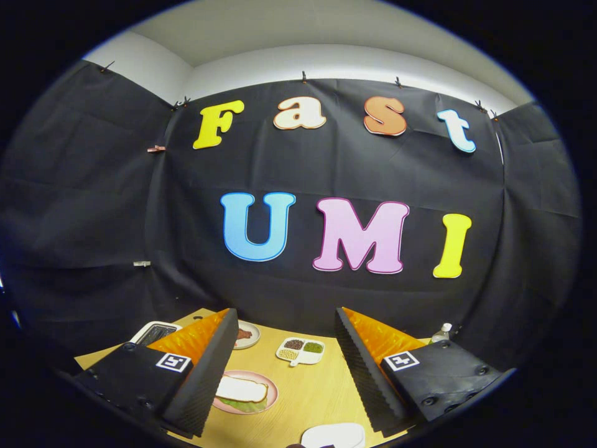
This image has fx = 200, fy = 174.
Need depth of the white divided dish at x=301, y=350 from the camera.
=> 59.0 centimeters
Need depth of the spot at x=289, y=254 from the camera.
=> 78.6 centimeters
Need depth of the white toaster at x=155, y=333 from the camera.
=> 37.2 centimeters
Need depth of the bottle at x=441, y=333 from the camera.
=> 42.0 centimeters
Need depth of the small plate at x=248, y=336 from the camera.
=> 65.3 centimeters
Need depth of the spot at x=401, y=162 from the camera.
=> 69.6 centimeters
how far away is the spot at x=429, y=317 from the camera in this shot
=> 64.6 centimeters
